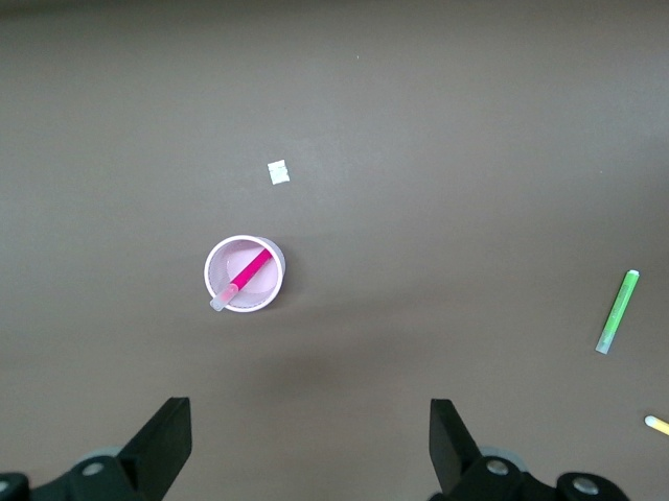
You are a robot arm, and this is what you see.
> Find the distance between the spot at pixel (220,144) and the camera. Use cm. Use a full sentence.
The camera is separated from the spot at pixel (220,144) by 54.7 cm.
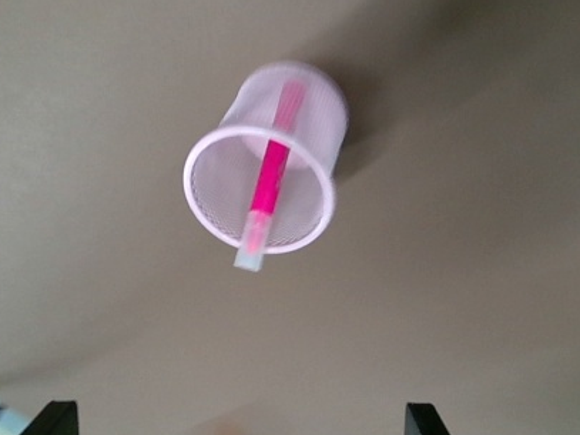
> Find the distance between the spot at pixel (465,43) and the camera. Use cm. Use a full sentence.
The camera is separated from the spot at pixel (465,43) by 33.5 cm.
